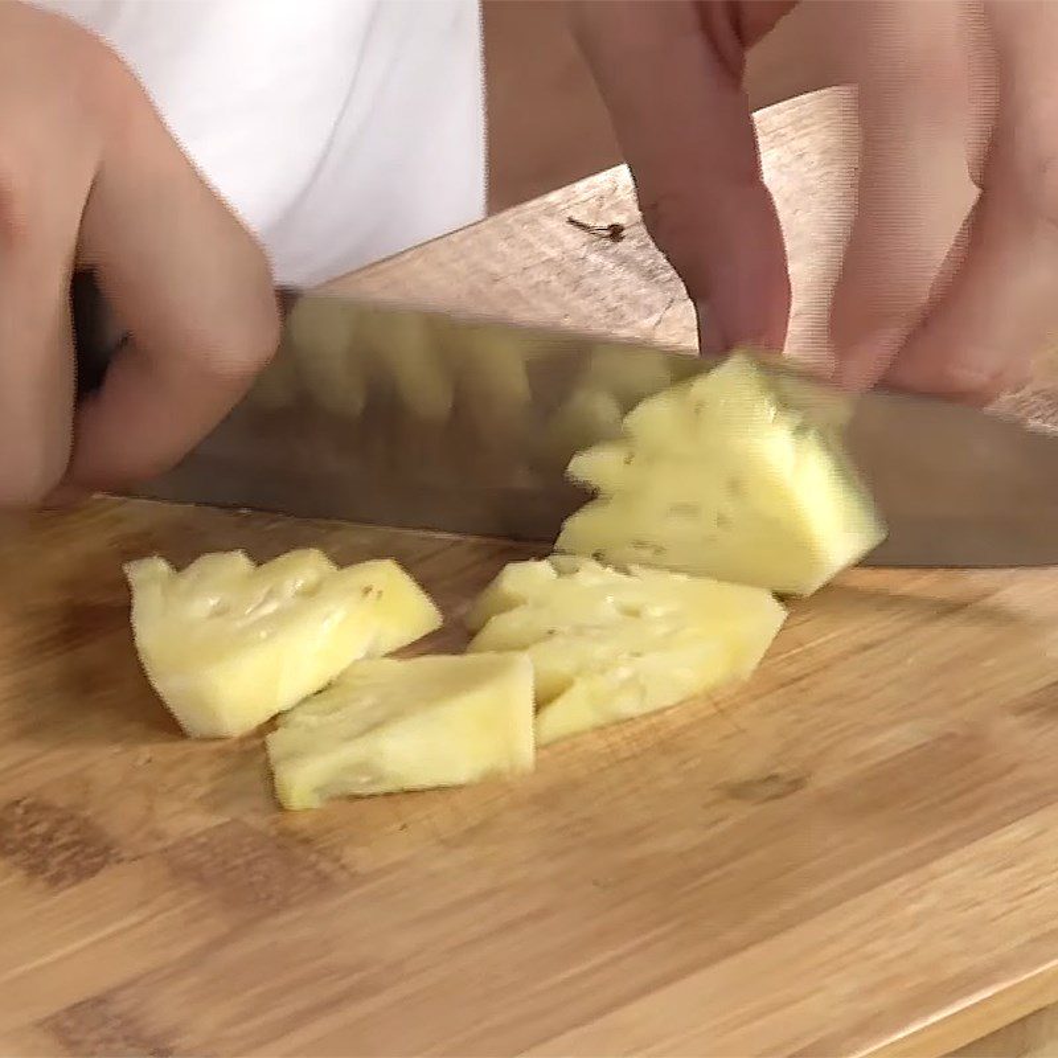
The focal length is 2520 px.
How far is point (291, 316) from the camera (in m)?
0.464
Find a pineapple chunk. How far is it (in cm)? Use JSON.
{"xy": [725, 487], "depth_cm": 45.0}
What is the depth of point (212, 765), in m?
0.426
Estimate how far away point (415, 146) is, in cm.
57.0
